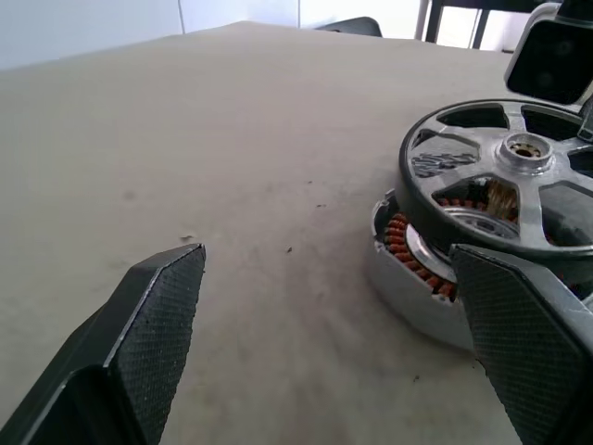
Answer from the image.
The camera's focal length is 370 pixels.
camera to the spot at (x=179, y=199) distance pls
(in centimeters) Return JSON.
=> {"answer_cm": 21.5}
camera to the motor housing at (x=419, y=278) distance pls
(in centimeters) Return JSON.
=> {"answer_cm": 12.4}
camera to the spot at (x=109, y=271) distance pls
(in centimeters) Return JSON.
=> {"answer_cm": 16.7}
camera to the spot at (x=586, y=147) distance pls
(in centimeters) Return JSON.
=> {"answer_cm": 13.7}
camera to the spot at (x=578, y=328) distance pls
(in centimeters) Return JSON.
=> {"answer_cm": 5.9}
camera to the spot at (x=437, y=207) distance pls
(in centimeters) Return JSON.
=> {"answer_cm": 12.8}
